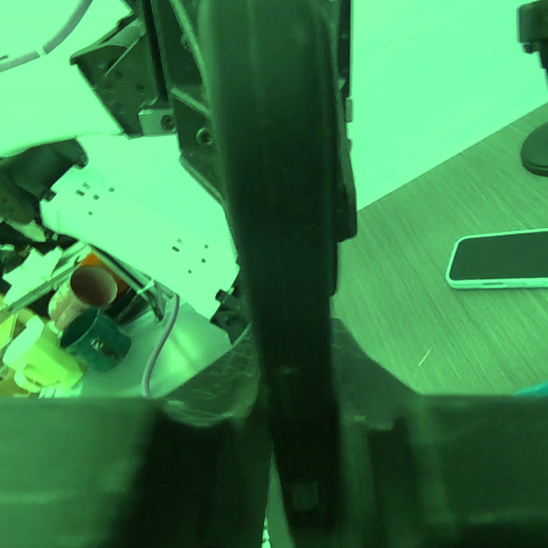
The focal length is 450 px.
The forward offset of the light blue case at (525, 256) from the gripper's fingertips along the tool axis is 0.236 m.
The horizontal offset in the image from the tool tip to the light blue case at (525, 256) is 0.232 m to the right.
